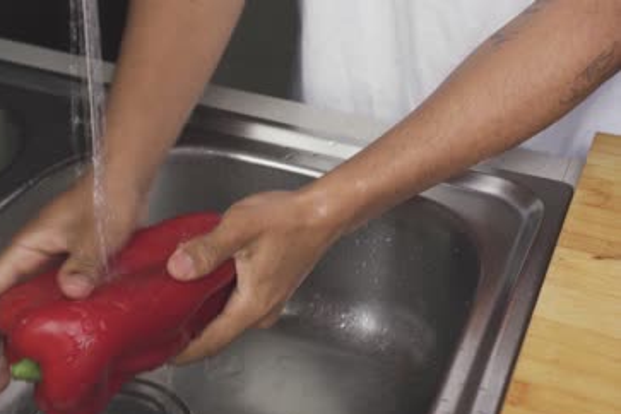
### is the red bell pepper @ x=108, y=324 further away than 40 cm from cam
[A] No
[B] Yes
[B]

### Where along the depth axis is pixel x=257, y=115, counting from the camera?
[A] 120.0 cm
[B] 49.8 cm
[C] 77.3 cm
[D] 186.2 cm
[A]

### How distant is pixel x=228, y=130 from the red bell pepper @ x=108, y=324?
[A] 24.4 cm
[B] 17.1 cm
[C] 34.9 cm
[A]

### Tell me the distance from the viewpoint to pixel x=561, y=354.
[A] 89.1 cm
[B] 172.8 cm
[A]

